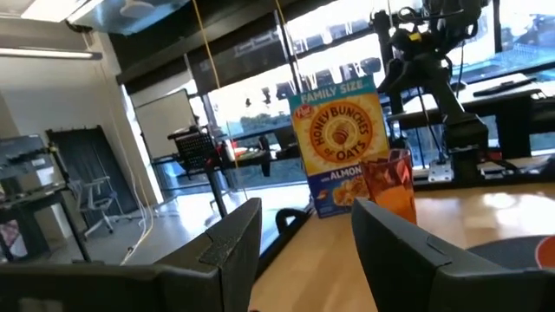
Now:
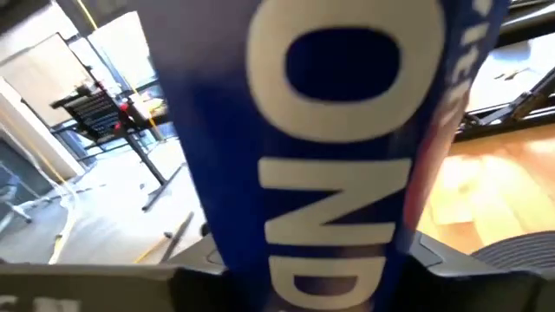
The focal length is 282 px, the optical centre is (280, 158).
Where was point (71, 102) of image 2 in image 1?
[181, 137]
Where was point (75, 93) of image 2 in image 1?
[187, 130]
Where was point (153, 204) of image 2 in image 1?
hidden
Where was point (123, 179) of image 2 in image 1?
[193, 214]
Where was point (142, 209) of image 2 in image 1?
hidden
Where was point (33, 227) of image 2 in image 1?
[112, 237]
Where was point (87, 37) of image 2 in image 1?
[202, 96]
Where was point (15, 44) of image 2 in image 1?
[154, 94]
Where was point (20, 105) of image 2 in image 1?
[138, 137]
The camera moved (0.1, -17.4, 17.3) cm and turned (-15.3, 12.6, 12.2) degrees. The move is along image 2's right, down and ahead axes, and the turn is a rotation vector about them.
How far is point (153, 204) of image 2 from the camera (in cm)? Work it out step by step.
Match in image 1: hidden, so can't triangulate
Depth by eye ≈ 275.7 cm
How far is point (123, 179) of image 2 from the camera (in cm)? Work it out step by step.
Match in image 1: (193, 214)
Lens distortion: small
Without the rotation = (193, 214) rotated by (15.3, -12.6, -12.2) degrees = (130, 165)
Shift in y = 165 − 179 = -14 px
Pixels from centre = 165 − 158 = 7 px
Depth = (focal length × move down − pixels from centre × move ahead) / shift = (282 × (-17.4) − 7 × 17.3) / (-14) = (-4906.8 − 121.1) / (-14) = -5027.9 / (-14) = 359.1 cm
